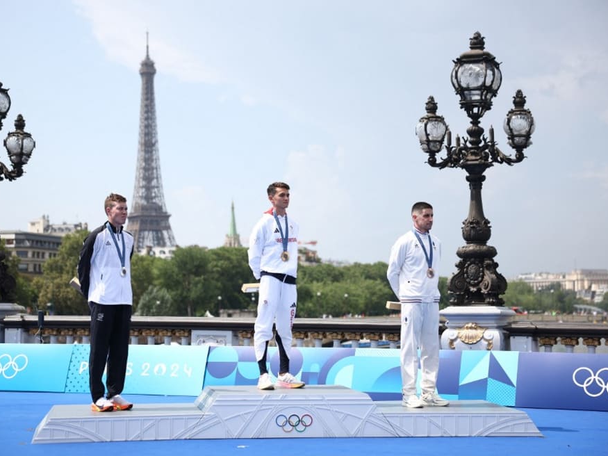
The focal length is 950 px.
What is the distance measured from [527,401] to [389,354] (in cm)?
214

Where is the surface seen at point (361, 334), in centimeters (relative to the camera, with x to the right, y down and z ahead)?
(108, 199, 1781)

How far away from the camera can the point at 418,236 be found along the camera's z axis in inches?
457

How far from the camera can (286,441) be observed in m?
10.5

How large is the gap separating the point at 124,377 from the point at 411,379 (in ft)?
11.2

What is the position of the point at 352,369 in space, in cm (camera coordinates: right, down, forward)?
(75, 217, 1466)

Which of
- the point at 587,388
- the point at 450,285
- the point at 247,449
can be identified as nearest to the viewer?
the point at 247,449

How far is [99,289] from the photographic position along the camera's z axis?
35.9ft

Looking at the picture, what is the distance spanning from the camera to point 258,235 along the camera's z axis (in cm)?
1170

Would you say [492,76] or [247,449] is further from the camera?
[492,76]

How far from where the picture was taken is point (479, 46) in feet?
54.4

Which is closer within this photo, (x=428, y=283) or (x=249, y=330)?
(x=428, y=283)

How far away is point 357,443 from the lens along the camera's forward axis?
10.4m

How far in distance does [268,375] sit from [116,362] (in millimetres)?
1822

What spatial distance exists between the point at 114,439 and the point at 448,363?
18.8ft

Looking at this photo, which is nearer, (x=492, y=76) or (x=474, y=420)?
(x=474, y=420)

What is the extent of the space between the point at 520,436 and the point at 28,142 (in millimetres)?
11922

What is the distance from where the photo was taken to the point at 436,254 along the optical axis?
1170 cm

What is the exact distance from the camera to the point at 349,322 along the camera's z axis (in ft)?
58.3

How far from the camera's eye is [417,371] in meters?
11.6

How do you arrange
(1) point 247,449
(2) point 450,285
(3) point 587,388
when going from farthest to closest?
(2) point 450,285
(3) point 587,388
(1) point 247,449

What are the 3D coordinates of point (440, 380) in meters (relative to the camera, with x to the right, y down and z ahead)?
(2.02, 2.27, 14.20)

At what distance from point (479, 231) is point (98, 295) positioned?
758 cm
